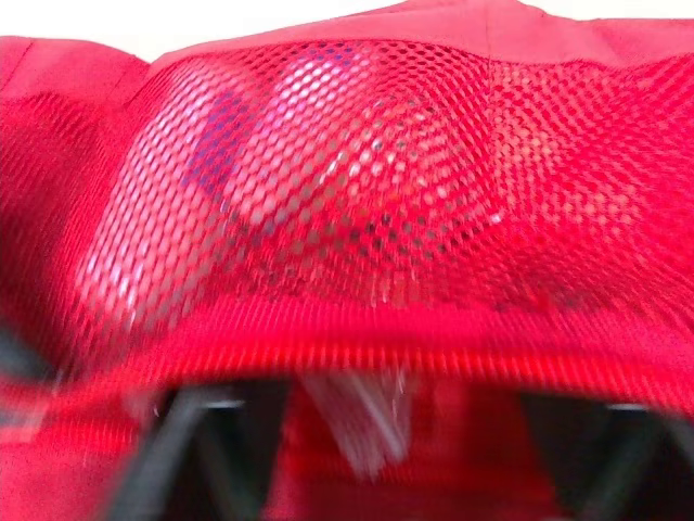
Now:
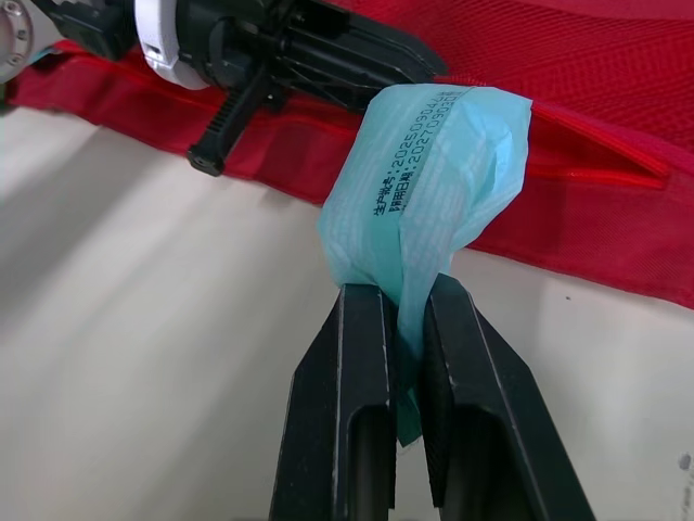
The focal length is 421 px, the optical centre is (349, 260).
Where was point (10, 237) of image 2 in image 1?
out of view
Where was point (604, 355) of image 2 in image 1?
out of view
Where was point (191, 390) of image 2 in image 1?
out of view
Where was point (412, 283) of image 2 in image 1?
moved
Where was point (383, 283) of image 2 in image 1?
moved
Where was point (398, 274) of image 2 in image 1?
moved
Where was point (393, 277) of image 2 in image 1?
moved
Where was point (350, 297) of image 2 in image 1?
on the gripper
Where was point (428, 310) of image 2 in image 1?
on the gripper
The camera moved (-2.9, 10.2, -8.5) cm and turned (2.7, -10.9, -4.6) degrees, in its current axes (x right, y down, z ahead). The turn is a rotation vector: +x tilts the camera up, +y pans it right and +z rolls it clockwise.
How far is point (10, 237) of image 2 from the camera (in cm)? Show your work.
In image 1: out of view, so can't triangulate
Estimated depth ≈ 23.6 cm
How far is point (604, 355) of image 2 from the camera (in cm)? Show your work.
In image 1: out of view, so can't triangulate
Estimated depth ≈ 14.0 cm
